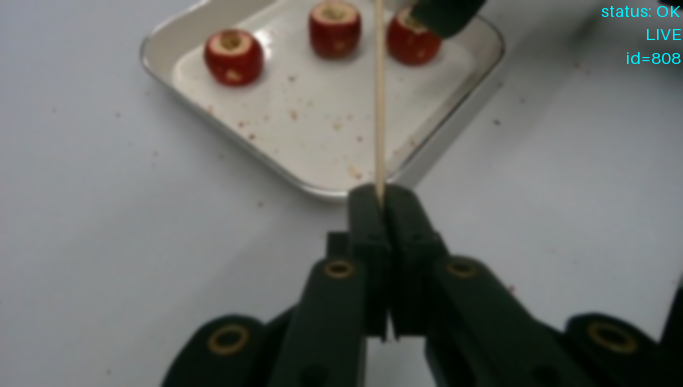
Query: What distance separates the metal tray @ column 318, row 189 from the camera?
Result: Maybe 5.2 in.
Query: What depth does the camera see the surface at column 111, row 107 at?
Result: Its depth is about 7.0 in.
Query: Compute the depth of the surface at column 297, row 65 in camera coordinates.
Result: Roughly 7.6 in.
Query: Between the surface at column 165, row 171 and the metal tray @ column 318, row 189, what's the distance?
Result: About 3.0 in, straight-line.
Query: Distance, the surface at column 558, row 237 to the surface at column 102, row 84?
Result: Around 9.3 in, point to point.
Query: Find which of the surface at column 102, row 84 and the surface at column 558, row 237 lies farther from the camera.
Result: Looks like the surface at column 102, row 84.
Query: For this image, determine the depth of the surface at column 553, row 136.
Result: Its depth is about 7.0 in.
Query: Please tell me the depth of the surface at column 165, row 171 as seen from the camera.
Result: Around 6.2 in.
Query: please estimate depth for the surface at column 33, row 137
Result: Estimated at 6.5 in.
